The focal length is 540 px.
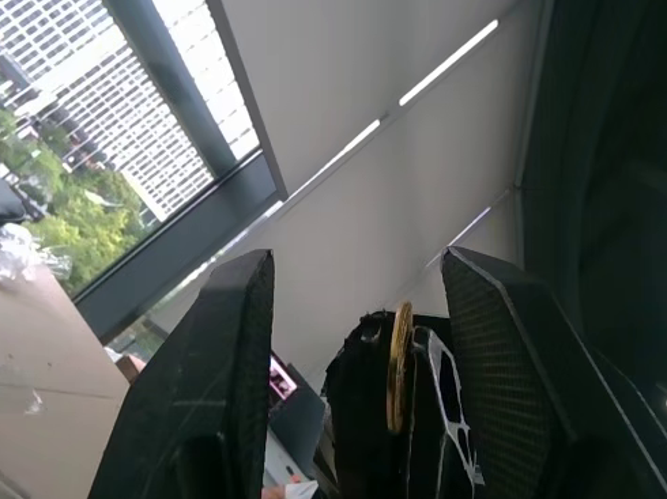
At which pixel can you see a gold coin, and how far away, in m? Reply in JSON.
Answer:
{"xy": [398, 367], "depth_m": 0.099}

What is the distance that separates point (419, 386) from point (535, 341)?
35mm

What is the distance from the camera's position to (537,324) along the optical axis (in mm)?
73

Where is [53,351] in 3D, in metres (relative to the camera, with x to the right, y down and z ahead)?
(-0.333, 0.122, 0.627)

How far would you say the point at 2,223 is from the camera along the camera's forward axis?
28.52 inches

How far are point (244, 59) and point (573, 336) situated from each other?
3.588ft

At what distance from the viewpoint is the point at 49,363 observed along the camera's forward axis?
23.29 inches

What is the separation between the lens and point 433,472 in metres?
0.097

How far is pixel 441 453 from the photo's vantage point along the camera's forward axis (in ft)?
0.320

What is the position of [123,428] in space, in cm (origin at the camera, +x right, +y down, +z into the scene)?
(-2.5, 2.2, 6.4)

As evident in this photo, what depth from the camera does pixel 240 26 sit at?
101.6 cm

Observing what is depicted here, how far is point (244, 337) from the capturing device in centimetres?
7.1

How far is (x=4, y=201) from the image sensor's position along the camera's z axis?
728 mm
